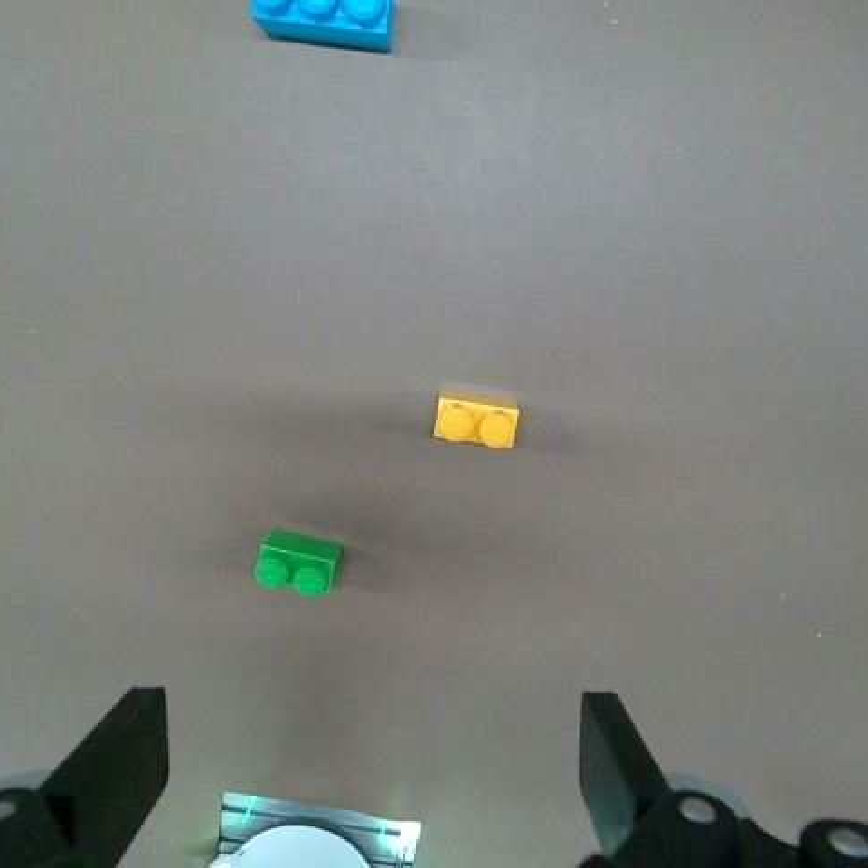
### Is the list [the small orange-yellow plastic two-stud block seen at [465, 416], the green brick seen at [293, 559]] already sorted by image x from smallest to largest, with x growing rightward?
no

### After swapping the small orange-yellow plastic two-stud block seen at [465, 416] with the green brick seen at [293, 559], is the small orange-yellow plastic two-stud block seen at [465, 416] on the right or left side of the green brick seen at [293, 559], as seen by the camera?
left

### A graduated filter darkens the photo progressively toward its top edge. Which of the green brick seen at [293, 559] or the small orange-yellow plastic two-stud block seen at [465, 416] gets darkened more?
the small orange-yellow plastic two-stud block

